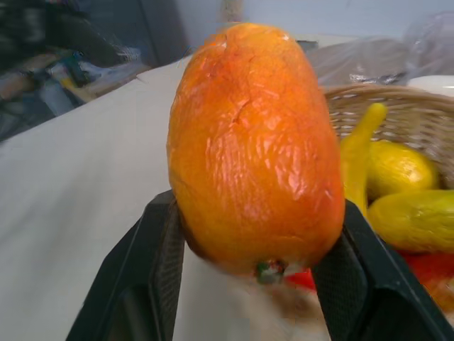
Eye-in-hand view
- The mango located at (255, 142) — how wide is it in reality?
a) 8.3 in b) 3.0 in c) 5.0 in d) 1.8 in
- d
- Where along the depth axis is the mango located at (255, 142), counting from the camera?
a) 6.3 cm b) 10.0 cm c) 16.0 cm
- a
